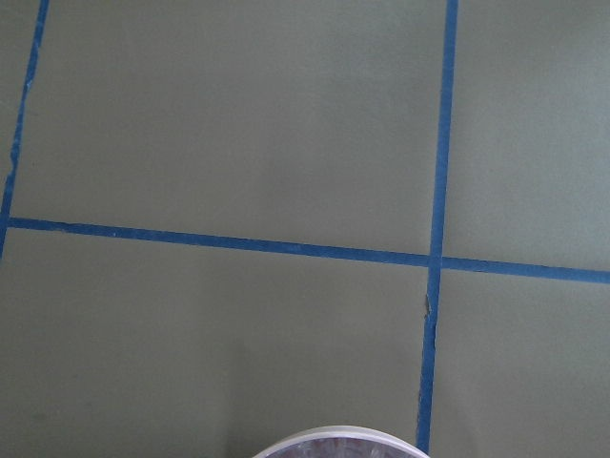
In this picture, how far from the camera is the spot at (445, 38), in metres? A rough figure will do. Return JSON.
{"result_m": 0.40}
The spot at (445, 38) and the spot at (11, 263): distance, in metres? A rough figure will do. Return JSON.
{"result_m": 0.45}
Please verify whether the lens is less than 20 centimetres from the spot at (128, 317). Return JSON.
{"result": false}
